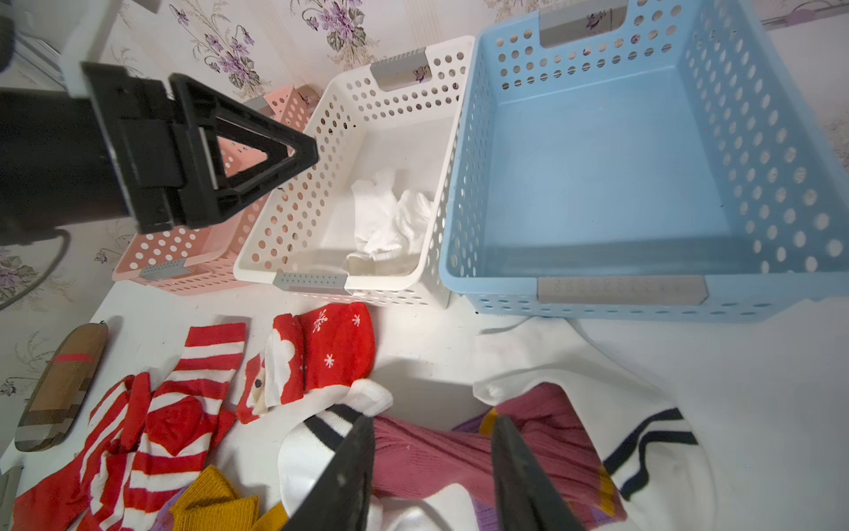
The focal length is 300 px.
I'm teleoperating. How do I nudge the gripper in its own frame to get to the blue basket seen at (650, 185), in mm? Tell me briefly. Travel 198 millimetres right, 27 millimetres up and 208 millimetres forward.
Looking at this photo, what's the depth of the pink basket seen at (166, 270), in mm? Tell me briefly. Looks like 342 millimetres.
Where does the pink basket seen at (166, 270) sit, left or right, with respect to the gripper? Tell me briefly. I'd say left.
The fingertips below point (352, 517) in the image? No.
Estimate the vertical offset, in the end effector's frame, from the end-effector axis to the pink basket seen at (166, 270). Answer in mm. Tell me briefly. Move 71 millimetres down.
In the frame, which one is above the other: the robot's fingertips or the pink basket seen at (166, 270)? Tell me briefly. The pink basket seen at (166, 270) appears above the robot's fingertips in the frame.
